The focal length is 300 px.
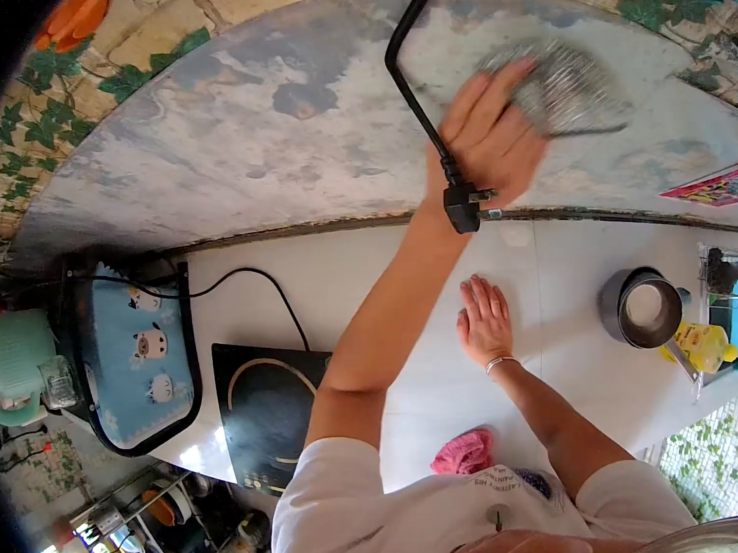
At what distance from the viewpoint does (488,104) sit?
0.508ft

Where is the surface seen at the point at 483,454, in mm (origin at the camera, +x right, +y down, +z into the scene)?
(213, 349, 478)

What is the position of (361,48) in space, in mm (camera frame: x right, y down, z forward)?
(-9, -123, 128)

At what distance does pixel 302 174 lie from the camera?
12.14 inches

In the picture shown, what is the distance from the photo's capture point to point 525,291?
1.651 feet

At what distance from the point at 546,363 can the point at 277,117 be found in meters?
0.60

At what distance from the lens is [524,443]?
1.640 ft

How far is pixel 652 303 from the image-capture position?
1.235 ft

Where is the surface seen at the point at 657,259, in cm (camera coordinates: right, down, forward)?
(63.5, -5.0, 43.4)

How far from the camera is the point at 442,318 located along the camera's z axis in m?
0.68

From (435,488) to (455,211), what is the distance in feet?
0.85

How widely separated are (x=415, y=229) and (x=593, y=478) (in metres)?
0.30

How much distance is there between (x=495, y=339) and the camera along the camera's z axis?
1.576ft

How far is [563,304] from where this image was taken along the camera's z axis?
49.6cm

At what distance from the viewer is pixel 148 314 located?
51.8 cm
